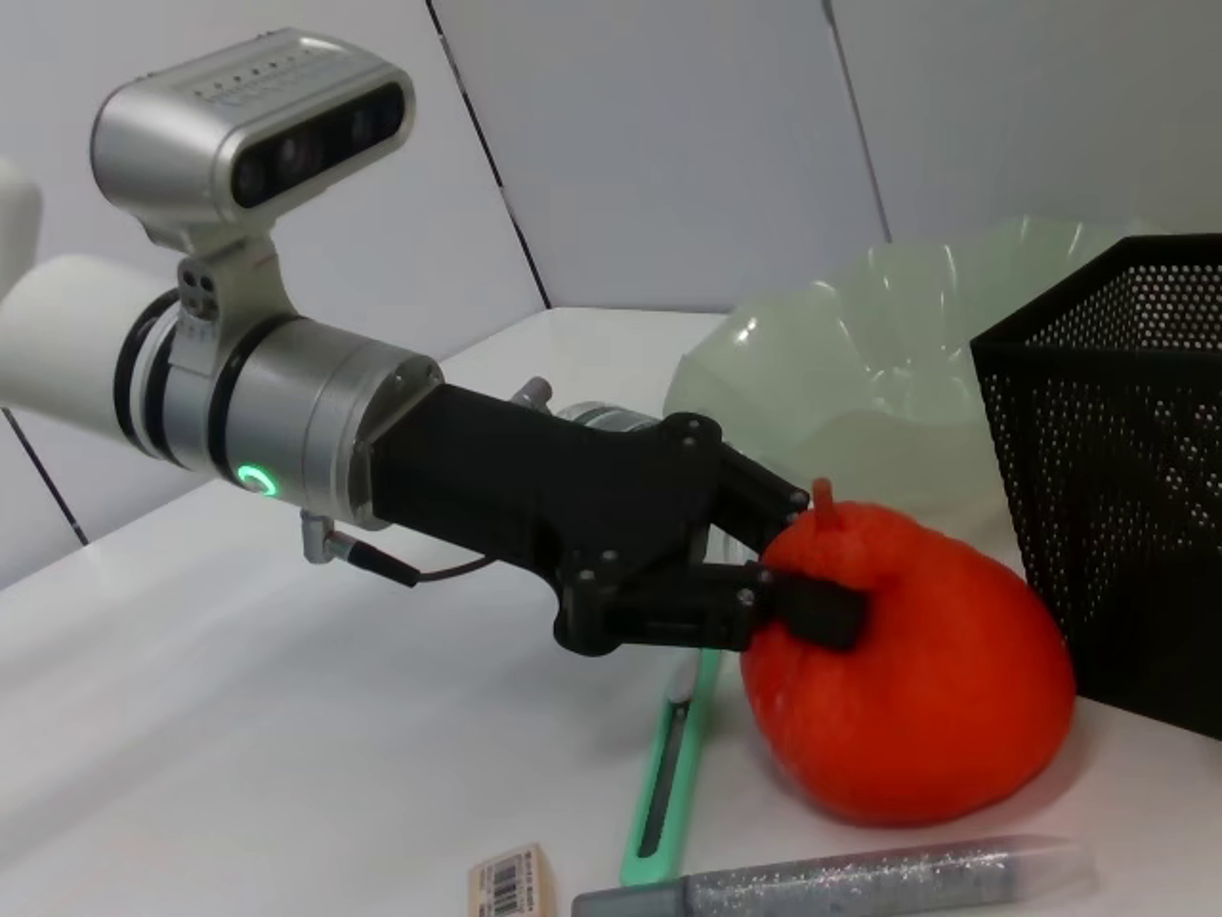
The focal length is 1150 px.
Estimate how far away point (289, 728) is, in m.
0.476
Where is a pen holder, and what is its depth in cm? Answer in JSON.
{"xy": [1100, 377], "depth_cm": 27.4}
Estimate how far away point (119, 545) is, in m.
0.788
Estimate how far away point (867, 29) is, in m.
0.582
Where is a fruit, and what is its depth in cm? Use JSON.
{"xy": [919, 726], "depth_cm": 28.7}
